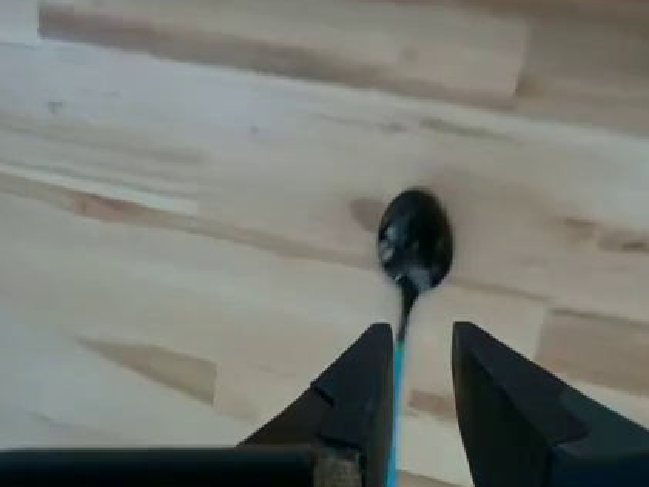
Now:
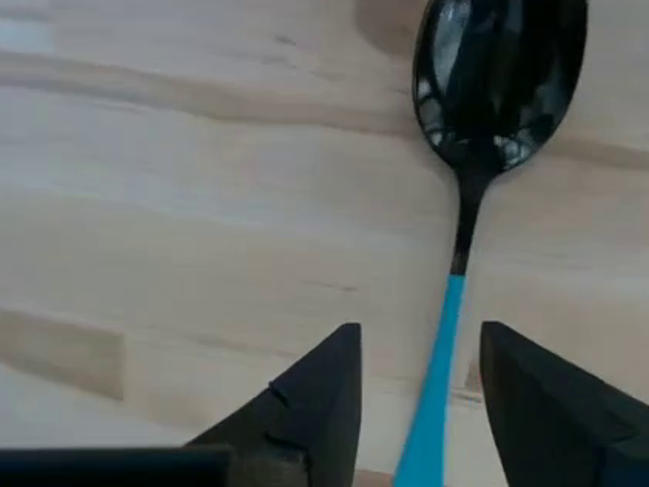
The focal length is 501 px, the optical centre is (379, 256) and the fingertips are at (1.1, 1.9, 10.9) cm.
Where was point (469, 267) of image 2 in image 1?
[407, 338]
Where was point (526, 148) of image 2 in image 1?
[433, 280]
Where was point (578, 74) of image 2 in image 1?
[452, 249]
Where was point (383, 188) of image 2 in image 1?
[363, 293]
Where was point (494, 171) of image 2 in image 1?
[420, 288]
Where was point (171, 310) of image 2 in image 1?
[247, 351]
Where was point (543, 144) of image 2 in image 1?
[444, 276]
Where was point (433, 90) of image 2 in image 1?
[389, 244]
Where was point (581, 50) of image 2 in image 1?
[451, 239]
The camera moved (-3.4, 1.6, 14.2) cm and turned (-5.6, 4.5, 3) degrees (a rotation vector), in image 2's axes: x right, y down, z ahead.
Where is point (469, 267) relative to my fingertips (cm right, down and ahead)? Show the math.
Match in image 1: (407, 338)
Lens distortion: small
Corrected for the turn = (407, 338) rotated by (5.6, -4.5, -3) degrees = (370, 288)
Parallax in x = 370 − 469 = -99 px
Pixels from centre = 370 − 379 = -9 px
Depth = (focal length × move right − pixels from centre × move ahead) ÷ parallax = (501 × (-3.4) − (-9) × 14.2) ÷ (-99) = (-1703.4 − (-127.8)) ÷ (-99) = -1575.6 ÷ (-99) = 15.9 cm
Right of the camera = (x − centre x) × depth ÷ focal length = (469 − 379) × 15.9 ÷ 501 = 2.9 cm
Down from the camera = (y − centre y) × depth ÷ focal length = (267 − 256) × 15.9 ÷ 501 = 0.3 cm
Offset = (right, down, depth) − fingertips = (2.9, 0.3, 15.9) − (1.1, 1.9, 10.9) = (1.8, -1.6, 5.0) cm
Between the fingers? no
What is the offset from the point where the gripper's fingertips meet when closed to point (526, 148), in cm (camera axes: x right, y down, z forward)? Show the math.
Match in image 1: (433, 280)
Lens distortion: small
Corrected for the turn = (433, 280) rotated by (5.6, -4.5, -3) degrees = (393, 229)
Parallax in x = 393 − 526 = -133 px
Pixels from centre = 393 − 379 = 14 px
Depth = (focal length × move right − pixels from centre × move ahead) ÷ parallax = (501 × (-3.4) − 14 × 14.2) ÷ (-133) = (-1703.4 − 198.8) ÷ (-133) = -1902.2 ÷ (-133) = 14.3 cm
Right of the camera = (x − centre x) × depth ÷ focal length = (526 − 379) × 14.3 ÷ 501 = 4.2 cm
Down from the camera = (y − centre y) × depth ÷ focal length = (148 − 256) × 14.3 ÷ 501 = -3.1 cm
Offset = (right, down, depth) − fingertips = (4.2, -3.1, 14.3) − (1.1, 1.9, 10.9) = (3.1, -5.0, 3.4) cm
Between the fingers? no
